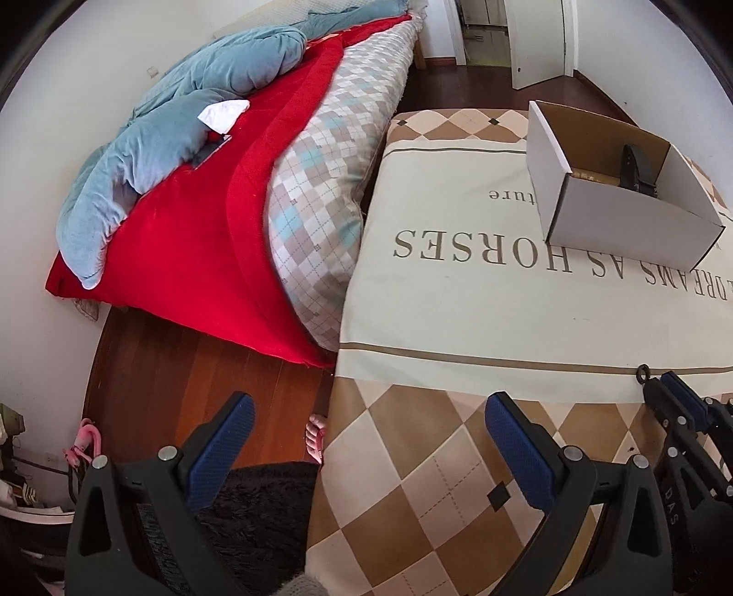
depth at point 274,410	681 millimetres
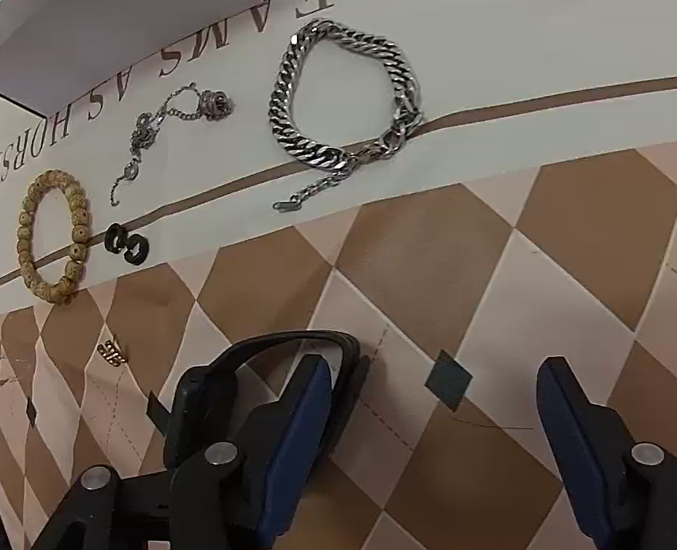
depth at point 76,268	200 millimetres
